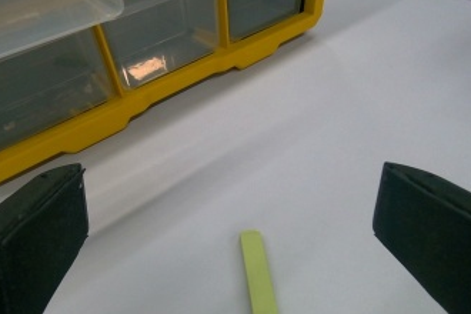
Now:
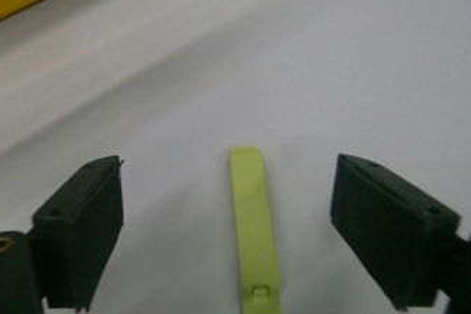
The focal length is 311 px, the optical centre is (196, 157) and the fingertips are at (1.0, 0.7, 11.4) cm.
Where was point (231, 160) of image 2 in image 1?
[242, 238]
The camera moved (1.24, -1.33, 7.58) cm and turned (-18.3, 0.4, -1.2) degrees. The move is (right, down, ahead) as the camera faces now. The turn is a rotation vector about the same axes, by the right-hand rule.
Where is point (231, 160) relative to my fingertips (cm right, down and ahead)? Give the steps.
Same point in image 1: (242, 238)
Lens distortion: small
Without the rotation = (242, 238) rotated by (18.3, -0.4, 1.2) degrees = (238, 138)
Disparity in y = 138 - 160 = -22 px
Pixels from centre = 138 - 157 = -19 px
Depth = (focal length · move down - pixels from centre · move ahead) / disparity = (311 · (-1.33) - (-19) · 7.58) / (-22) = (-413.63 - (-144.02)) / (-22) = -269.61 / (-22) = 12.3 cm
Right of the camera = (x - centre x) · depth / focal length = (231 - 196) · 12.3 / 311 = 1.4 cm
Down from the camera = (y - centre y) · depth / focal length = (160 - 157) · 12.3 / 311 = 0.1 cm
Offset = (right, down, depth) - fingertips = (1.4, 0.1, 12.3) - (1.0, 0.7, 11.4) = (0.4, -0.6, 0.9) cm
Between the fingers? maybe
